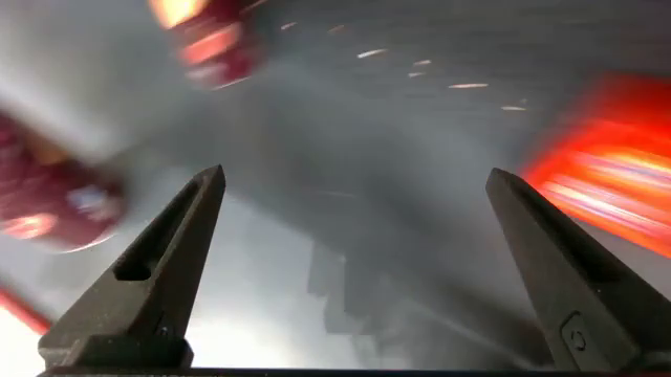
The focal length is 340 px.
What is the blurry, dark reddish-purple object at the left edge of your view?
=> What looks like a can
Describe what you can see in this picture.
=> Two dark gripper fingers reach over a shiny grey surface, with two blurry dark red cylindrical objects on the left, a bright red object on the right and a few small pale specks near the top.
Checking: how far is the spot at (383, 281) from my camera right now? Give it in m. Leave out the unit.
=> 0.267
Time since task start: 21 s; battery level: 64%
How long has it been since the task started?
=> It has been 21 seconds since the task started.
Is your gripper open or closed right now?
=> My gripper is open.
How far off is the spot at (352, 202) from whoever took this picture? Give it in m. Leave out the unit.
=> 0.298
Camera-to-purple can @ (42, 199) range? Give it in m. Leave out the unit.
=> 0.221
